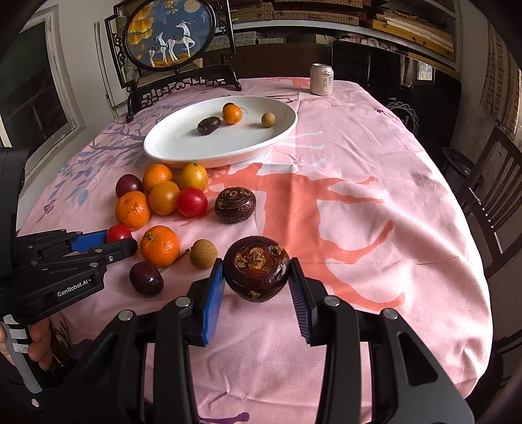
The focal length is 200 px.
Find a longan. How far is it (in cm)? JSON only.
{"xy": [203, 253], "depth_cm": 15.7}
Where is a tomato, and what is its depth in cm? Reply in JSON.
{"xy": [118, 233], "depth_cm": 16.2}
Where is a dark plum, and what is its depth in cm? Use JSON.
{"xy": [146, 278], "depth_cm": 13.7}
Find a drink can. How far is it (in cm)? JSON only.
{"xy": [321, 79], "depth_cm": 43.0}
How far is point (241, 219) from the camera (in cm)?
19.3
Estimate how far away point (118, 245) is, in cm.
14.5
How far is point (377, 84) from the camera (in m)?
2.09
